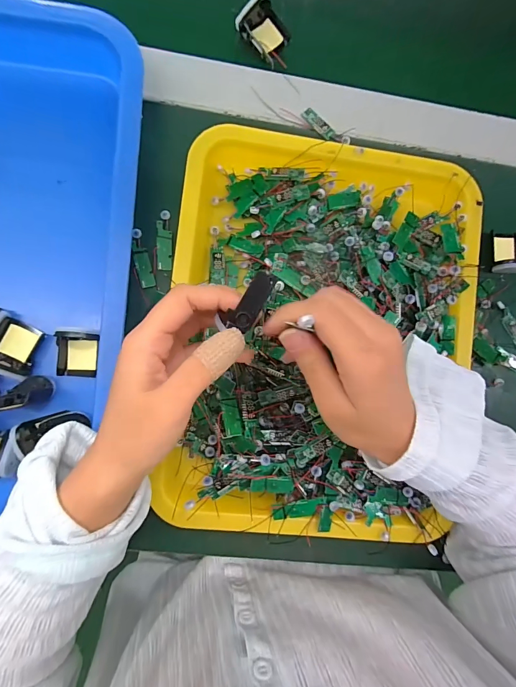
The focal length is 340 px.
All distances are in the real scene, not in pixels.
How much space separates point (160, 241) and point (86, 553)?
236 mm

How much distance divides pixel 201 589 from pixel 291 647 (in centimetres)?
9.2

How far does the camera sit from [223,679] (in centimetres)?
20.6

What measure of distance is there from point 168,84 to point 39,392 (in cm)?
29.2

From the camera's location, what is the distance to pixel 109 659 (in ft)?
0.84

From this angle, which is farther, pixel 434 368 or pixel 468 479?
pixel 434 368

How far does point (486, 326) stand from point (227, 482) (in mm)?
282

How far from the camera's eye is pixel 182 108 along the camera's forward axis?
32.0 centimetres

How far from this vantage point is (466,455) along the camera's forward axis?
0.22 m

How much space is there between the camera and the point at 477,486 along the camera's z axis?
22.9 cm

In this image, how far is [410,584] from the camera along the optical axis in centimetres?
29.4

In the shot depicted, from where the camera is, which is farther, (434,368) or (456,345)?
(456,345)

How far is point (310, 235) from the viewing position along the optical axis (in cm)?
31.1

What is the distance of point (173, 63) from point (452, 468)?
391 millimetres

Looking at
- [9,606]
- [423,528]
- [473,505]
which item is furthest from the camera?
[423,528]

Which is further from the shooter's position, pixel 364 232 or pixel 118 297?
pixel 364 232

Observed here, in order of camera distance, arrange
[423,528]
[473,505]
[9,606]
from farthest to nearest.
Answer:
[423,528] → [473,505] → [9,606]

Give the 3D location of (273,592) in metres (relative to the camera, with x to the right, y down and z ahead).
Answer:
(0.012, 0.195, 0.268)

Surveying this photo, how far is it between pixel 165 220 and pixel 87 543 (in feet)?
0.82

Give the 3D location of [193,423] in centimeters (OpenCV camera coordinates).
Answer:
(-5.6, 7.0, 29.8)

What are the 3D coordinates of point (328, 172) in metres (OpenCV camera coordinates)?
(0.063, -0.152, 0.307)

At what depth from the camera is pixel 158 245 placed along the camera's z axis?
30.5cm

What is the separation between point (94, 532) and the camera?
19.7 cm
